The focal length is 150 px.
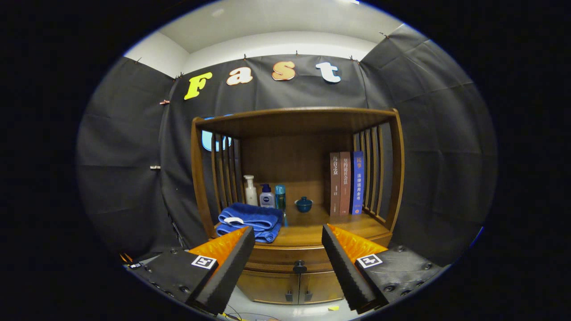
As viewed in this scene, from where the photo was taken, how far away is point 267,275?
310 mm

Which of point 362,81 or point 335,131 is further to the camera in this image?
point 362,81

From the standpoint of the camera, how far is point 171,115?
3.145 ft

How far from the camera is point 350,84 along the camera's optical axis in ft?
3.473

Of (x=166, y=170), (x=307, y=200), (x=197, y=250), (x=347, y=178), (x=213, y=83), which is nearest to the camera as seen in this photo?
(x=197, y=250)

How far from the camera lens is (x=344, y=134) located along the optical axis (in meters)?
0.649

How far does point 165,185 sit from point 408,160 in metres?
1.915

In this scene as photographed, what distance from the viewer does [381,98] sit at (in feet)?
3.153

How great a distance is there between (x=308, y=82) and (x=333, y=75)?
0.293 meters

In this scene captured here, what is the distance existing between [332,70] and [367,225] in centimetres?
148.0

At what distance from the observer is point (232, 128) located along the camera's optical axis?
0.432 metres

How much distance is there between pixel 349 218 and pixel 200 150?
1.782 feet

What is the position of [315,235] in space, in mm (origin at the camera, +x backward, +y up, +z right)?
(-376, -228, 77)

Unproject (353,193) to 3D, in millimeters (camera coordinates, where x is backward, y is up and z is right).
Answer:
(-489, -114, 235)

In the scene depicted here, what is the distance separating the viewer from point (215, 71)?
3.461 feet

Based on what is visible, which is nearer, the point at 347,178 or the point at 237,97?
the point at 347,178

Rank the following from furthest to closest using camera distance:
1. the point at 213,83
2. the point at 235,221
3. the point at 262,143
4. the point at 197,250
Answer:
the point at 213,83
the point at 262,143
the point at 235,221
the point at 197,250

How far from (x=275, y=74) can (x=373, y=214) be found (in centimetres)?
139.6

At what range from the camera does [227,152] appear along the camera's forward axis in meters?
0.533

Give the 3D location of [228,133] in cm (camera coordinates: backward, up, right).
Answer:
(-50.5, 14.3, -22.8)

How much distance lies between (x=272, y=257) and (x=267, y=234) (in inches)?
2.99

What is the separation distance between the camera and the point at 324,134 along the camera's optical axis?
65.5cm
